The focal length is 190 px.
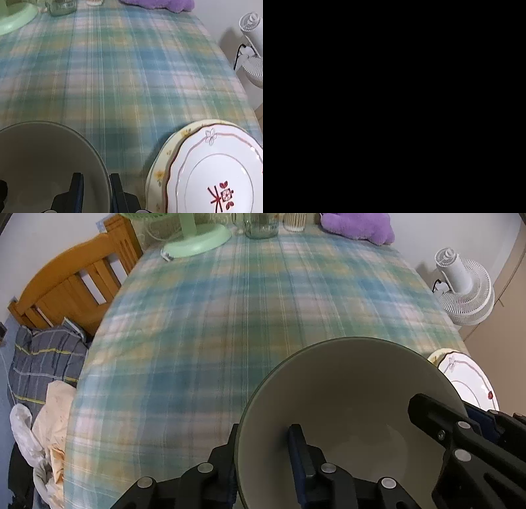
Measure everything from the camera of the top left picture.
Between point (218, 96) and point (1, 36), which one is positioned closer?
point (218, 96)

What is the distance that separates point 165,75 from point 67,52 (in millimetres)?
193

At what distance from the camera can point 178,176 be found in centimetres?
18.7

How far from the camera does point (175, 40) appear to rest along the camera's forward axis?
412 millimetres

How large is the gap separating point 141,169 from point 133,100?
0.111 meters

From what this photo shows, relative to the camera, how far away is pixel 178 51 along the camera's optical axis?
38.8 cm

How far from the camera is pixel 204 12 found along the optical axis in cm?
61.7

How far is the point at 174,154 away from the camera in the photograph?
207mm

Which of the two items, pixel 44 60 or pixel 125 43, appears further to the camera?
pixel 125 43

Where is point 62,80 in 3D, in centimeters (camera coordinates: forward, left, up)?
(30.2, 11.6, 4.6)

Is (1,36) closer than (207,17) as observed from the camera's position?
Yes

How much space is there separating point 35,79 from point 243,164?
0.365 meters

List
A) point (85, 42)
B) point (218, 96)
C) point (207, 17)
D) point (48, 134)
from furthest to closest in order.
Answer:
point (207, 17), point (85, 42), point (218, 96), point (48, 134)

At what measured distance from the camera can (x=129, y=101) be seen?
294mm

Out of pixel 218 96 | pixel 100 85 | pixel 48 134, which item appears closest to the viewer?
pixel 48 134

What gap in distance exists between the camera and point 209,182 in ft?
0.691

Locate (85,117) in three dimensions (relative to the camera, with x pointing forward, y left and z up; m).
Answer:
(0.267, 0.067, -0.016)

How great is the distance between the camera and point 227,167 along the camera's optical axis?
0.731ft

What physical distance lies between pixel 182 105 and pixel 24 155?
24.9cm

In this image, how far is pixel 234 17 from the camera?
0.627 metres

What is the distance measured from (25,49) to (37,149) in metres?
0.312

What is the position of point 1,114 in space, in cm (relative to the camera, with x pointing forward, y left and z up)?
(25.0, 20.8, -0.8)

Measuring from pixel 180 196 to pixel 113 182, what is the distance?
0.117m
